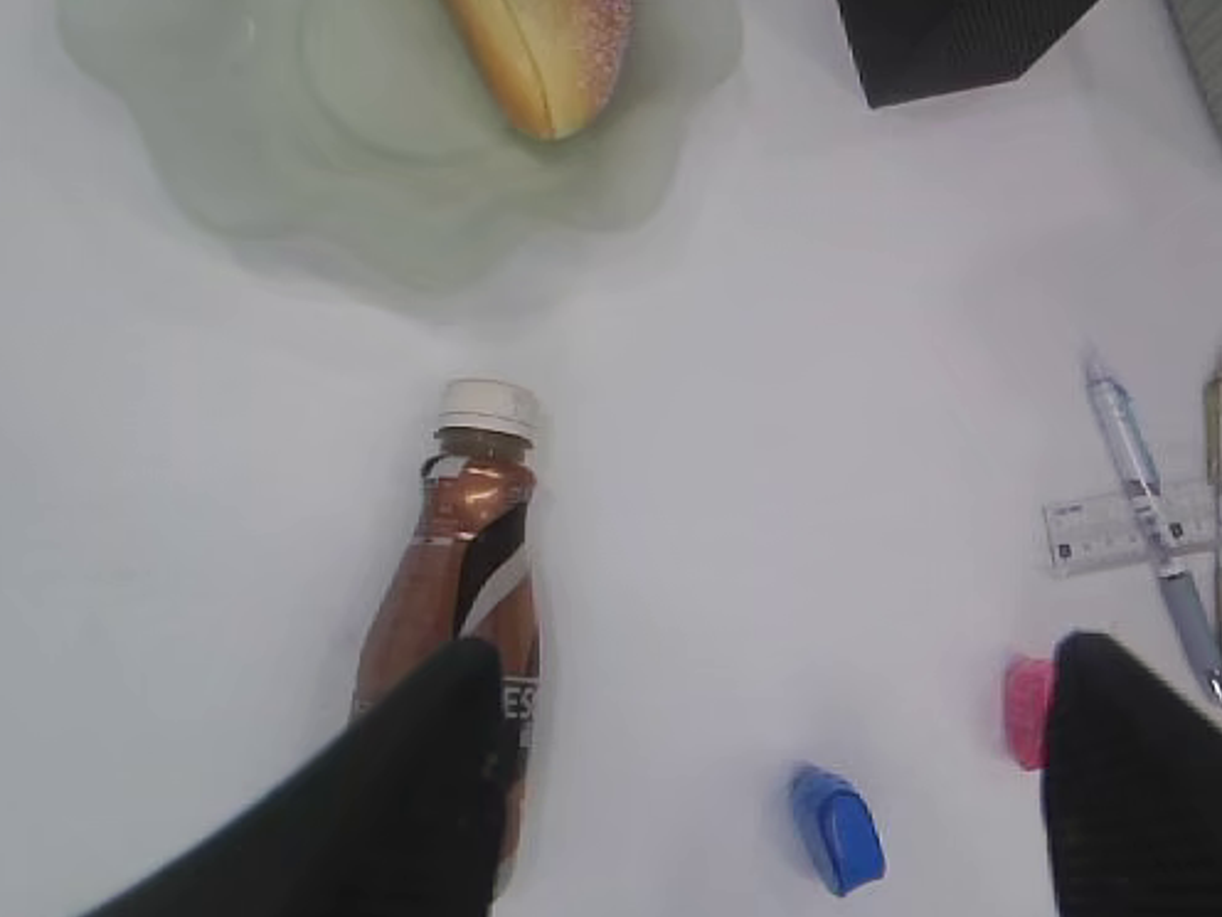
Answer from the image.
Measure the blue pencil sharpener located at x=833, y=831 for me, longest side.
Best guess, 1.9 inches.
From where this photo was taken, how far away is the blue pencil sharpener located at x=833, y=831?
I'd say 16.2 inches.
